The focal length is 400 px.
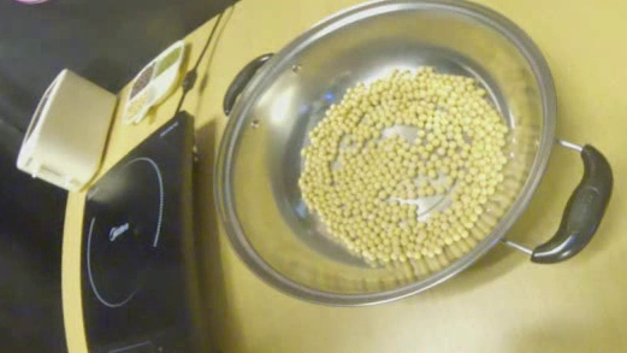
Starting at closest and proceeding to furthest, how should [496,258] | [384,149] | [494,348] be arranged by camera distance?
1. [494,348]
2. [496,258]
3. [384,149]

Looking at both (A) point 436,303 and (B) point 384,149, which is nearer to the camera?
(A) point 436,303

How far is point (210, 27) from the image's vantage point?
68.2 cm

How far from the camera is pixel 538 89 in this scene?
0.690 feet

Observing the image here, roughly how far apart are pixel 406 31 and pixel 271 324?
326 mm

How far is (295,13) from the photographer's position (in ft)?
1.76

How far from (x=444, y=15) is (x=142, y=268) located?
0.41 metres

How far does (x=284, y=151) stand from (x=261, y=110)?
0.05 metres

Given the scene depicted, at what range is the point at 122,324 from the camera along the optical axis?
390mm

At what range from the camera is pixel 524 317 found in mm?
220

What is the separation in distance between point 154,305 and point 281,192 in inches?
7.58

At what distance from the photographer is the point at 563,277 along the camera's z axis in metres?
0.21

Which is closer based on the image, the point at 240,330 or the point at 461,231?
the point at 461,231

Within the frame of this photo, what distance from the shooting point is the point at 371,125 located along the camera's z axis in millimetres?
358

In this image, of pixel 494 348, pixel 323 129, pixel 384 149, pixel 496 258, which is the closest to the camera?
pixel 494 348

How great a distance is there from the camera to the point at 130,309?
38.6 cm

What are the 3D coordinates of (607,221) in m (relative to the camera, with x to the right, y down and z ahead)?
(0.204, 0.033, 0.212)

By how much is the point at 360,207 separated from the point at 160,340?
25.5 centimetres

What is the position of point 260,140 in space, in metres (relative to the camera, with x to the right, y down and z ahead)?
(-0.050, -0.038, 0.355)

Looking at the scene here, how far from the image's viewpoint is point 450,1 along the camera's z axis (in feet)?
0.90

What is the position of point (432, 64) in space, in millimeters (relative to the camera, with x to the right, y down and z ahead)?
(105, -122, 337)

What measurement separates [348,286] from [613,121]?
0.25 m

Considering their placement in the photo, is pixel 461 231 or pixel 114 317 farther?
pixel 114 317
